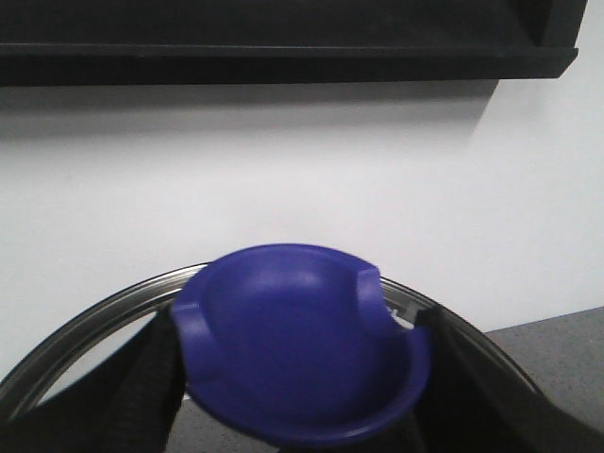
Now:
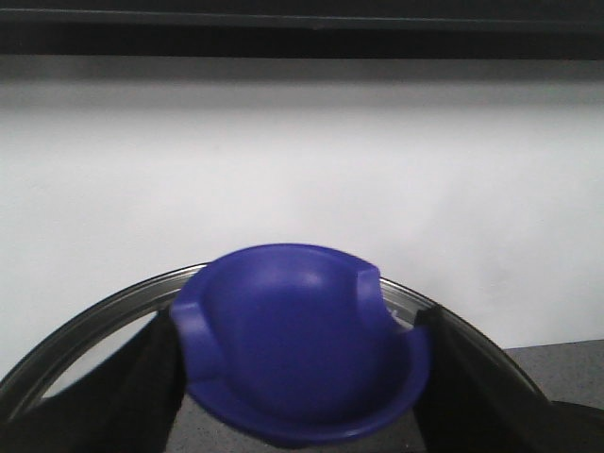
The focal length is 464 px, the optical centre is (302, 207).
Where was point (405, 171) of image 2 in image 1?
[271, 190]
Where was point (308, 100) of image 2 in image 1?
[162, 125]
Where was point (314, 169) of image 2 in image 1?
[178, 193]
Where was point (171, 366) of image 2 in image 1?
on the gripper
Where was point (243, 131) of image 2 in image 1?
[95, 159]
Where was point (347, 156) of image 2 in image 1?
[211, 178]
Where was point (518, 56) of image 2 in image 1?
[351, 79]
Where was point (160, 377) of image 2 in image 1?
on the gripper
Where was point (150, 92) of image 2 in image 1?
out of view
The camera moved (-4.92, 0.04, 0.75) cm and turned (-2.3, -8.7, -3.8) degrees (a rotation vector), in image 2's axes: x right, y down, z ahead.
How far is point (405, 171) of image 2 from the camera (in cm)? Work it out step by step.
Match in image 1: (271, 190)
Lens distortion: small
Corrected for the turn = (271, 190) rotated by (2.3, 8.7, 3.8) degrees = (343, 172)
Disparity in x = 343 - 405 = -62 px
Pixels from centre = 343 - 302 = 41 px
Depth = (focal length * move right - pixels from centre * move ahead) / disparity = (464 * (-4.92) - 41 * 0.75) / (-62) = (-2282.88 - 30.75) / (-62) = -2313.63 / (-62) = 37.3 cm
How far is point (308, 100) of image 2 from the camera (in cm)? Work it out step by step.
Match in image 1: (162, 125)
Lens distortion: small
Corrected for the turn = (162, 125) rotated by (2.3, 8.7, 3.8) degrees = (241, 102)
Disparity in x = 241 - 308 = -67 px
Pixels from centre = 241 - 302 = -61 px
Depth = (focal length * move right - pixels from centre * move ahead) / disparity = (464 * (-4.92) - (-61) * 0.75) / (-67) = (-2282.88 - (-45.75)) / (-67) = -2237.13 / (-67) = 33.4 cm
